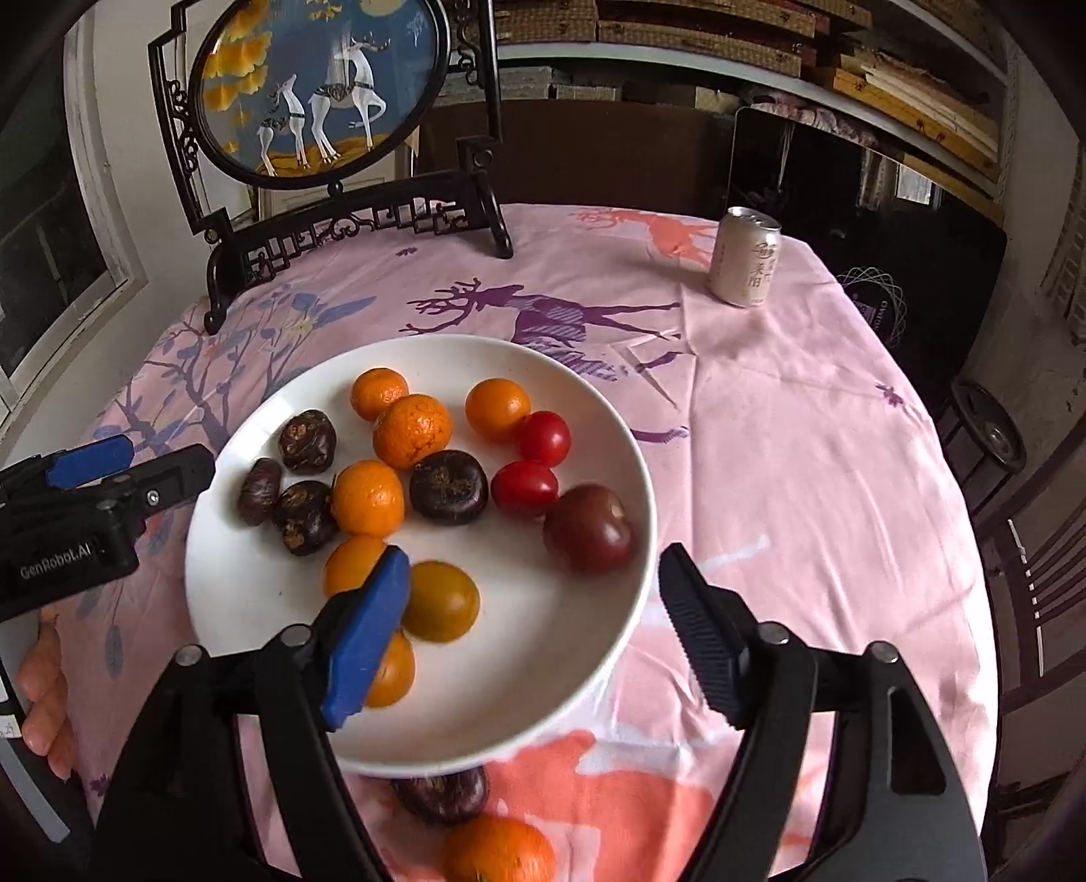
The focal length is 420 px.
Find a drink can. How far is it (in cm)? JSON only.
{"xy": [748, 237], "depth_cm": 30.7}
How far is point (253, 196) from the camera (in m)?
1.046
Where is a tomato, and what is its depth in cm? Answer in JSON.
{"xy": [544, 439], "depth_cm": 21.5}
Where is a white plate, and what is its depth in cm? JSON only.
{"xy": [548, 632], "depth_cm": 17.2}
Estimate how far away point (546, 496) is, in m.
0.200
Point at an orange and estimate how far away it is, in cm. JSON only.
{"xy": [413, 430], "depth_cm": 20.7}
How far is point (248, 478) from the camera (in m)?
0.190
